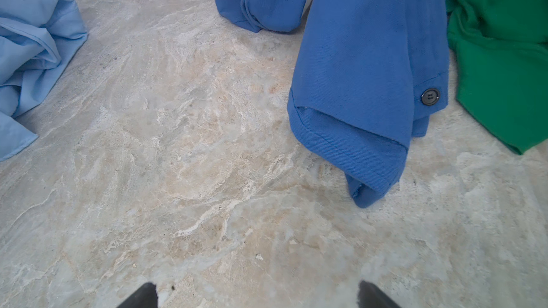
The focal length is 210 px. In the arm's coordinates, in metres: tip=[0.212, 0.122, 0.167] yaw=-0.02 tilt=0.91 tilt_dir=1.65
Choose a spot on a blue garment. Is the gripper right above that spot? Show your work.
Blue garment: at (374, 55)
Spot straight below the gripper: (277, 283)
Gap right in the picture ≈ 0.114 m
Gap up in the picture ≈ 0.205 m
Picture right, in the arm's axes = (cos(yaw), sin(yaw)) = (cos(-0.02), sin(-0.02)) = (1.000, -0.020)
Picture up, in the arm's axes = (-sin(yaw), cos(yaw)) = (0.020, 1.000)
Move = gap right · picture right + gap up · picture up = 0.114 · (1.000, -0.020) + 0.205 · (0.020, 1.000) = (0.118, 0.203) m
Goal = tip + move = (0.212, 0.122) + (0.118, 0.203) = (0.330, 0.325) m
Distance to move = √(0.118² + 0.203²) = 0.235 m
Lined up (within 0.02 m)? 0.235 ≥ 0.02, so no
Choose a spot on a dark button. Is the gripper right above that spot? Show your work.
Dark button: at (431, 95)
Spot straight below the gripper: (277, 283)
Gap right in the picture ≈ 0.202 m
Gap up in the picture ≈ 0.200 m
Picture right, in the arm's axes = (cos(yaw), sin(yaw)) = (cos(-0.02), sin(-0.02)) = (1.000, -0.020)
Picture up, in the arm's axes = (-sin(yaw), cos(yaw)) = (0.020, 1.000)
Move = gap right · picture right + gap up · picture up = 0.202 · (1.000, -0.020) + 0.200 · (0.020, 1.000) = (0.206, 0.196) m
Goal = tip + move = (0.212, 0.122) + (0.206, 0.196) = (0.418, 0.318) m
Distance to move = √(0.206² + 0.196²) = 0.284 m
Lined up (within 0.02 m)? 0.284 ≥ 0.02, so no
